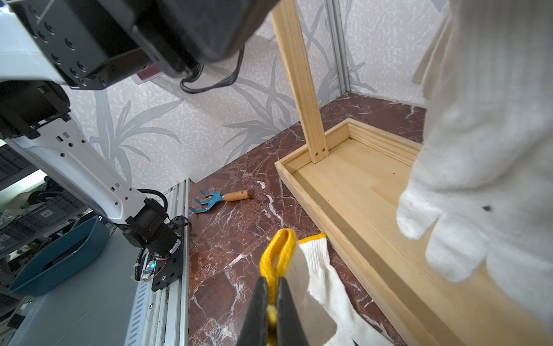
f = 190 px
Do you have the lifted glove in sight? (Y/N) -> Y
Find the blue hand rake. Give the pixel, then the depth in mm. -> column 221, row 197, 570 millimetres
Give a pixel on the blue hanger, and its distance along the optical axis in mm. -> no blue hanger visible
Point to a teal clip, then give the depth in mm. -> no teal clip in view
